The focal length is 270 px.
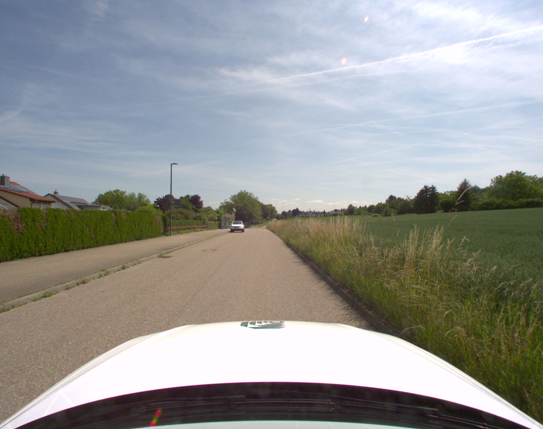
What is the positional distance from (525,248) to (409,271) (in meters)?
3.37

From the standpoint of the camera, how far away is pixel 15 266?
24.6 feet

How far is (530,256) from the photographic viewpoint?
4711 mm

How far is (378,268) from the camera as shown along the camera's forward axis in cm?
434

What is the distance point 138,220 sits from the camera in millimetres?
17048

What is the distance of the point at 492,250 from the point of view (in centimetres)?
546

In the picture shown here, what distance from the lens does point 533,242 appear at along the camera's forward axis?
5.87 metres

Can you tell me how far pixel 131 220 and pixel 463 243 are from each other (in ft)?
53.3

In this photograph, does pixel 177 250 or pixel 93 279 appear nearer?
pixel 93 279

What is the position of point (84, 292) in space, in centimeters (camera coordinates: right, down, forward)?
(-416, 169, 571)

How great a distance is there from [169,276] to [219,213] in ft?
165

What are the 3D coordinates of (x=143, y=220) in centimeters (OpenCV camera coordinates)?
(-869, 39, 1766)

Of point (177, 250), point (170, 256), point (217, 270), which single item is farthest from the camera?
point (177, 250)

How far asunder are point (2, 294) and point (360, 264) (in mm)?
6878

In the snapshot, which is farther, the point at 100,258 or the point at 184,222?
the point at 184,222

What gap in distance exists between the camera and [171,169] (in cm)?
2278

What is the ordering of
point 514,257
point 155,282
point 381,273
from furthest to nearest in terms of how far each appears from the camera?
point 155,282, point 514,257, point 381,273

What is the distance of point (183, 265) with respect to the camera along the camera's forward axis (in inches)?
355

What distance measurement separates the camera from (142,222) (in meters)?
17.6

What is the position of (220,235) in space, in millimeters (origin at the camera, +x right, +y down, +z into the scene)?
(-5519, 2195, 27979)

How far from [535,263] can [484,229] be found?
7.47 meters

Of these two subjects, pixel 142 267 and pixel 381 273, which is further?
pixel 142 267

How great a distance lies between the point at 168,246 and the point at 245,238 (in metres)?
9.39
